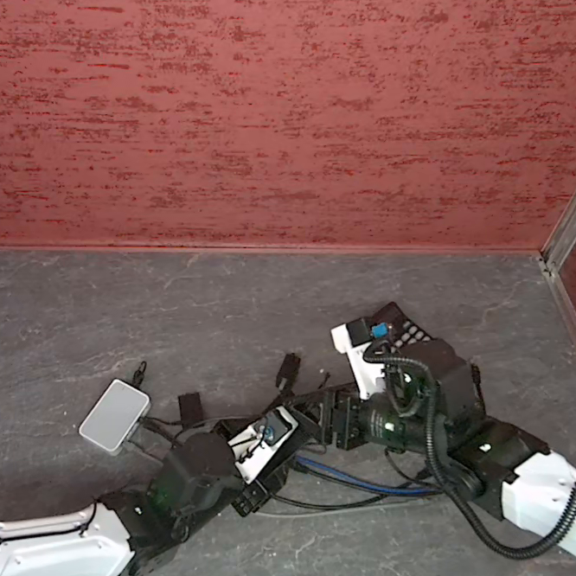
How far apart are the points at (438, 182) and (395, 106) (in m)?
0.194
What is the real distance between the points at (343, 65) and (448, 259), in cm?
47.0
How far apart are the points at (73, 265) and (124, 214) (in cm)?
14.2
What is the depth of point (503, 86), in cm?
100.1
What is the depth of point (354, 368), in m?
0.718
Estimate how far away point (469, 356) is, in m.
1.083
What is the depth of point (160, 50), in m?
0.944
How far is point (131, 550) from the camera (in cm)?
59.7
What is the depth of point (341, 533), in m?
0.888
